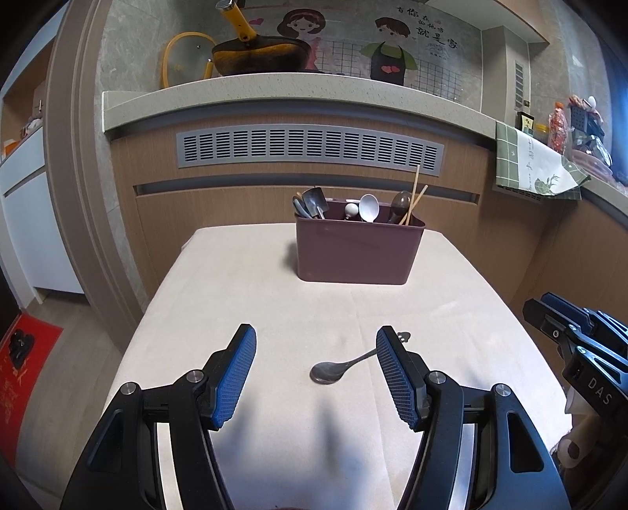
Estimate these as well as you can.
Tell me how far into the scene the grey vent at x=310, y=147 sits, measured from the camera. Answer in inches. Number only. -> 17.6
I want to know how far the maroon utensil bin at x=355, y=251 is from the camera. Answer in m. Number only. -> 0.339
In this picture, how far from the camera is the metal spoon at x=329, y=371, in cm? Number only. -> 24.0
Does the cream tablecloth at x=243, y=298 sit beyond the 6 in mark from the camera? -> yes
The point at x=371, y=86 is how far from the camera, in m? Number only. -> 0.361
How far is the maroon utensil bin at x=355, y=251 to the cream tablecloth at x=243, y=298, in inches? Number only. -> 6.8
